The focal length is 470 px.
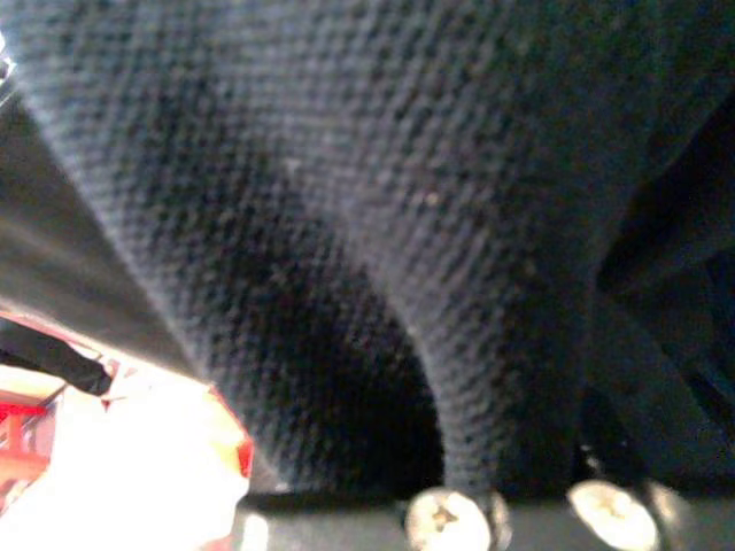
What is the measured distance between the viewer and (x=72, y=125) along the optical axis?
2.65 inches

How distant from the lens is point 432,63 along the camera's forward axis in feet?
0.202

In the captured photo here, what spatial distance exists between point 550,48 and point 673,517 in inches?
2.52

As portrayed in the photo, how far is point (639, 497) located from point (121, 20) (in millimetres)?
98

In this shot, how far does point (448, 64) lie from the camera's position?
0.202ft

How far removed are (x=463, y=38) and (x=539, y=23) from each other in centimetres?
1.1

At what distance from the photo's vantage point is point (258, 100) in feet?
0.225

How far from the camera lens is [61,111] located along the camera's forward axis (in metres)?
0.067

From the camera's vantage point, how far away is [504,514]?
6.1cm

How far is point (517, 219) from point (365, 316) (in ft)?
0.087

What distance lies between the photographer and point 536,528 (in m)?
0.060

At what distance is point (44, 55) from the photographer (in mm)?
66

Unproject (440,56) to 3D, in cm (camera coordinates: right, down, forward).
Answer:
(1.0, -2.8, 6.1)

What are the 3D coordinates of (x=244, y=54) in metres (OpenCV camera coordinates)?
(-0.018, -0.031, 0.067)

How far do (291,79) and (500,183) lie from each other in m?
0.033

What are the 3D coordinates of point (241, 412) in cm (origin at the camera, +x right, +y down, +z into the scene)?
(-1.8, 2.0, 6.5)

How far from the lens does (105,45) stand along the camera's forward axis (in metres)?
0.066
